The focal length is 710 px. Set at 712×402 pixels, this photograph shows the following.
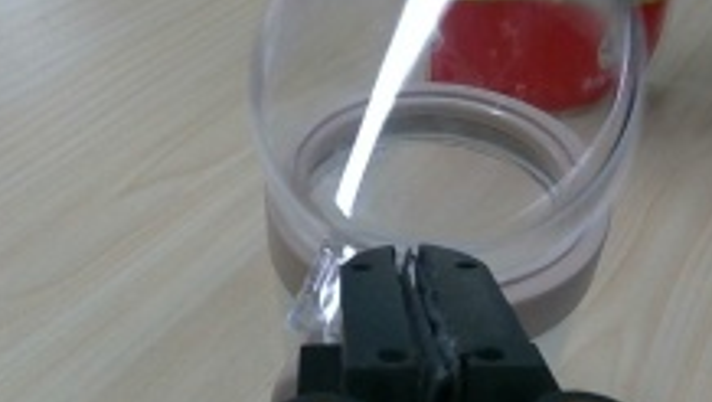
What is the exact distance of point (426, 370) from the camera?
0.080 meters

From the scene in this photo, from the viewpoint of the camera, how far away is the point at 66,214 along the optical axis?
289 millimetres

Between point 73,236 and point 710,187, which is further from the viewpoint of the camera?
point 710,187

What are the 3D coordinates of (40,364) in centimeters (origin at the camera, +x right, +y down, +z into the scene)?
(-10.6, 5.5, 23.4)

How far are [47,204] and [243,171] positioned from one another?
0.082 m

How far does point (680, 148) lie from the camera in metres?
0.334

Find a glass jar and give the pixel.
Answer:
[445,129]

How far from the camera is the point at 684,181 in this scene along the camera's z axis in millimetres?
315

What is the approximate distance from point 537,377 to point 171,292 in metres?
0.203

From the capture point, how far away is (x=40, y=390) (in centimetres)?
22.6

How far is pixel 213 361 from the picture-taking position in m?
0.237

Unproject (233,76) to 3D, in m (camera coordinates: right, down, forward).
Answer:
(-0.063, -0.063, 0.368)

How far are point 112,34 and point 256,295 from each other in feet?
0.694

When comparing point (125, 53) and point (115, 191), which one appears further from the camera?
point (125, 53)

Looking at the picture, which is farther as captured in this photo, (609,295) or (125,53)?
(125,53)

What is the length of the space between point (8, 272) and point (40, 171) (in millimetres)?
59

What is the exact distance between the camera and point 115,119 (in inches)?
13.30

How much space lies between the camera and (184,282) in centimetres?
26.3
